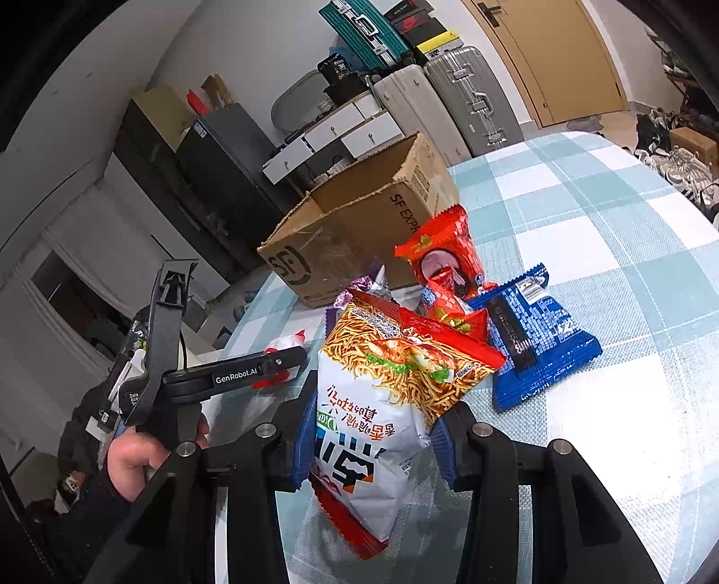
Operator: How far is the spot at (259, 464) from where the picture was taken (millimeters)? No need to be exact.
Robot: Along the camera's viewing axis, the spot at (259, 464) is 61 millimetres out.
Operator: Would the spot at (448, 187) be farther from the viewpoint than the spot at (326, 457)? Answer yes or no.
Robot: yes
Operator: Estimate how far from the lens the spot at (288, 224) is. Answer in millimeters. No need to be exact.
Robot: The camera sees the spot at (288, 224) at a depth of 382 millimetres.
